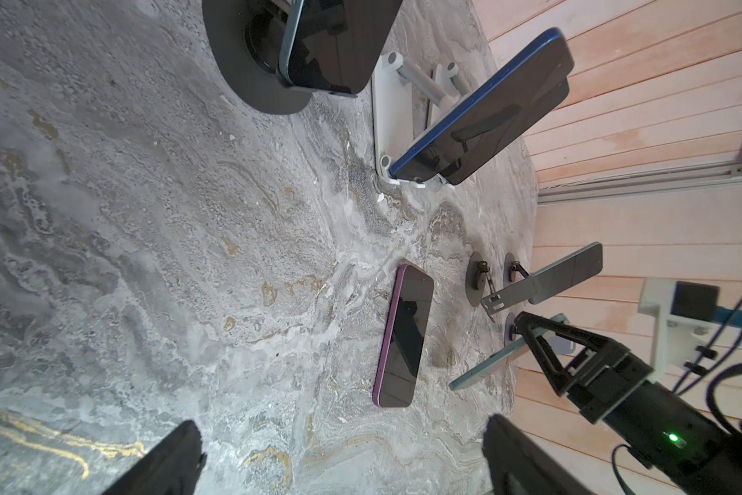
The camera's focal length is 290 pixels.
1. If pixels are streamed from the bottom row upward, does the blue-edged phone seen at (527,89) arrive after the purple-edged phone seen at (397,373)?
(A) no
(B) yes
B
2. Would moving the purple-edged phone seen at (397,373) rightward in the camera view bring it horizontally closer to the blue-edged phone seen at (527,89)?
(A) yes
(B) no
A
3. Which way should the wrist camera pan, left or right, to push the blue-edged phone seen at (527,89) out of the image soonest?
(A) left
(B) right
A
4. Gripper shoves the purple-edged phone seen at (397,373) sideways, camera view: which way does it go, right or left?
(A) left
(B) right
B
